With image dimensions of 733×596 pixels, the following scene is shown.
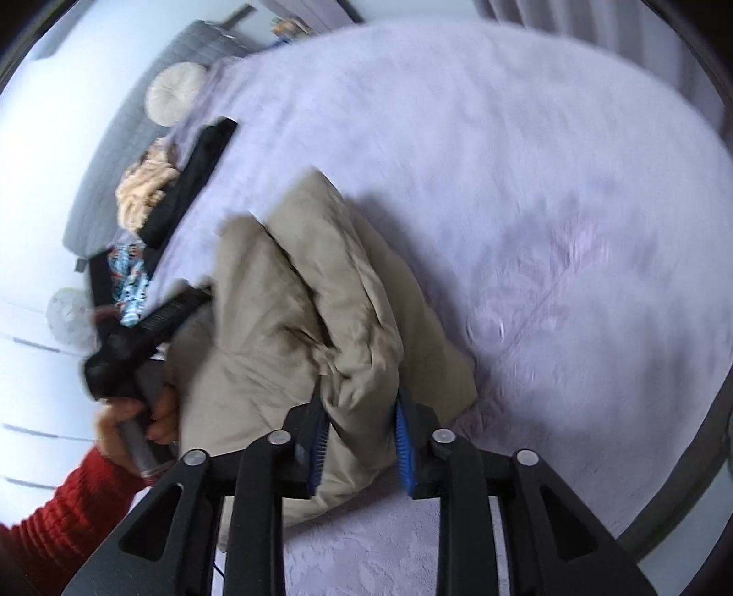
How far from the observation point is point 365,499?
19.6cm

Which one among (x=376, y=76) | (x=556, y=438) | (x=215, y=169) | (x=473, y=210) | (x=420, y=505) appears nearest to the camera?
(x=556, y=438)

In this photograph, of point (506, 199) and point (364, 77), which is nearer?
point (506, 199)

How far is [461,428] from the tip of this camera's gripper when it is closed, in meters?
0.096

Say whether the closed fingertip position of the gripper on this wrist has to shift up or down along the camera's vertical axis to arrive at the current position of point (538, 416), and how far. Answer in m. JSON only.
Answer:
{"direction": "down", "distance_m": 0.033}

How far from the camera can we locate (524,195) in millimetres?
192

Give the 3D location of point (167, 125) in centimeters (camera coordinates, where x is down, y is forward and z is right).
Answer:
(-97.3, 96.8, -100.8)

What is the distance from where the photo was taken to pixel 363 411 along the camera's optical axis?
0.116 meters

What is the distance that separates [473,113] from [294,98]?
0.410 metres

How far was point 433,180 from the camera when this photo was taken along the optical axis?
0.241 m

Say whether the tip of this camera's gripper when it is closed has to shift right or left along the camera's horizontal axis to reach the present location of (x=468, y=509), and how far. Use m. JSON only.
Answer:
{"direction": "right", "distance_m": 0.025}

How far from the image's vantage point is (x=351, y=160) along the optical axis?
12.14 inches

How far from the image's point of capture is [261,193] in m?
0.400

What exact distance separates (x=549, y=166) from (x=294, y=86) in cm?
57.0

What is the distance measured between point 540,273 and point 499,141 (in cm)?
14.5

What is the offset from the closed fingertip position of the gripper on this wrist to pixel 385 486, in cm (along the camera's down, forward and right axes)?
(10.4, 6.3, 2.0)

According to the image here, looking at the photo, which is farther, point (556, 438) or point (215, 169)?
point (215, 169)

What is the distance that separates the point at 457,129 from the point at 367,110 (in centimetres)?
15.2

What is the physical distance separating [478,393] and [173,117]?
1.644 meters

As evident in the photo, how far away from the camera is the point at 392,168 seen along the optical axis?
27.1 cm

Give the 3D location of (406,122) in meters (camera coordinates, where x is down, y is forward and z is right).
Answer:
(-0.225, 0.278, 0.057)

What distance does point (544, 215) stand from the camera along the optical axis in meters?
0.179

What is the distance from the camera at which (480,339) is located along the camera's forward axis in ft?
0.606

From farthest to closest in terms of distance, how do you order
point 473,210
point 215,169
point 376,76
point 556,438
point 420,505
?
point 215,169, point 376,76, point 473,210, point 420,505, point 556,438

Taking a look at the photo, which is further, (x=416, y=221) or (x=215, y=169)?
(x=215, y=169)

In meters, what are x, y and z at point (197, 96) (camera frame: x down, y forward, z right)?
(-1.060, 0.905, -0.800)

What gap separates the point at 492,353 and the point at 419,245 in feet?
0.362
